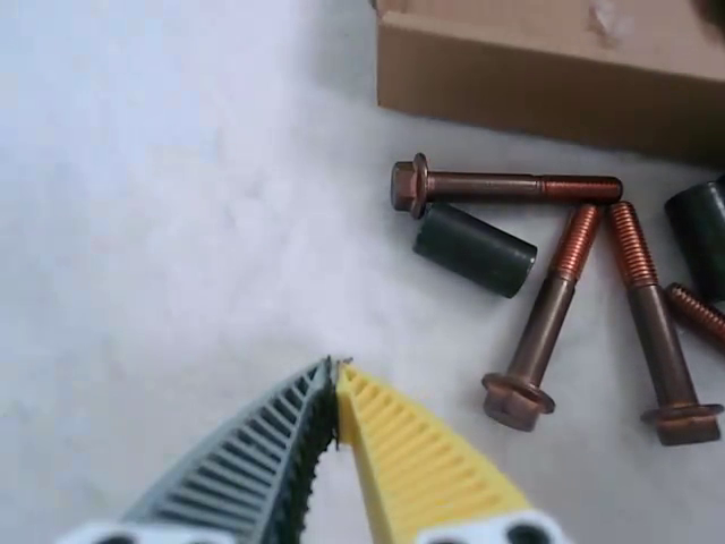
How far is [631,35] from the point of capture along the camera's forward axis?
199 mm

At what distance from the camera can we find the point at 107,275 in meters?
0.168

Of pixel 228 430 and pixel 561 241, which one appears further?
pixel 561 241

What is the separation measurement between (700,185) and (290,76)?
0.477 feet

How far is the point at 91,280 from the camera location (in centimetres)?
16.7

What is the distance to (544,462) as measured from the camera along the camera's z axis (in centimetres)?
15.0

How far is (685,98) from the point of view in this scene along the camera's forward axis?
0.150 meters

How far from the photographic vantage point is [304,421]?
10.8 centimetres

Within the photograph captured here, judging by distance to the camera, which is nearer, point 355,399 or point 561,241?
point 355,399

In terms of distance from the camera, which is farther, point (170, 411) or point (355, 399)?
point (170, 411)

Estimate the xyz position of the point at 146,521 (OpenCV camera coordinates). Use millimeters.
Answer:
(-33, 39, 80)

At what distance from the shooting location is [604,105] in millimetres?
160

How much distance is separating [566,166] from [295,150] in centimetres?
9.6

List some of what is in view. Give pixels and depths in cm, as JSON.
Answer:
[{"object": "bare white table", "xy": [171, 170], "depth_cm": 18.0}]

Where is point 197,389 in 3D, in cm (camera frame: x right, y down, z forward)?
(-5.0, 3.5, 15.6)

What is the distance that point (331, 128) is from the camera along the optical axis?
0.186 meters

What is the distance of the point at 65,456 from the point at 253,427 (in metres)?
0.083

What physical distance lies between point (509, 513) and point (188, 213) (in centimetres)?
13.7
